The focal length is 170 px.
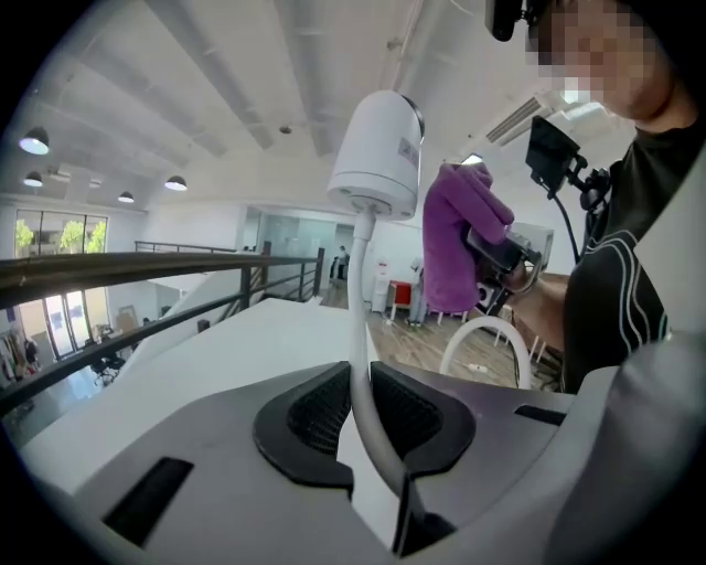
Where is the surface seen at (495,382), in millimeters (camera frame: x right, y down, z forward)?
(1656, 1249, 1499)

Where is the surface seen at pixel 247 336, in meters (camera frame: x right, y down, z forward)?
(-0.385, 0.193, 0.494)

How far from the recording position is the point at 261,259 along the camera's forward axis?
1032 millimetres

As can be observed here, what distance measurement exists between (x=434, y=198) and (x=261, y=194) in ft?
16.184

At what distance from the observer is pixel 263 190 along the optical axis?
3.689 meters

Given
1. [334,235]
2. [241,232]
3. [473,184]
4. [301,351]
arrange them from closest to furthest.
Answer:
[473,184], [301,351], [241,232], [334,235]

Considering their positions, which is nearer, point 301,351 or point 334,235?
point 301,351

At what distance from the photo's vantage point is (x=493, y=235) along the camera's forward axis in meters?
0.114

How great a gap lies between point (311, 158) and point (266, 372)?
15.832 ft

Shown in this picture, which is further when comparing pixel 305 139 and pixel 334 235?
pixel 334 235

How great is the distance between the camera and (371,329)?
2.843m

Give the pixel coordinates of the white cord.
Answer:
(359, 376)

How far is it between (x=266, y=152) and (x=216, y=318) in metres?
4.212

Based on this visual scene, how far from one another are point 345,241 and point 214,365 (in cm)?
662.1

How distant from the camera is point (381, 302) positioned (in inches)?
153.65

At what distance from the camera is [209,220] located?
146.57 inches

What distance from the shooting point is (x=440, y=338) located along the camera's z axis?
2778mm

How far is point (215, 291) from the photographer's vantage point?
2.274 metres
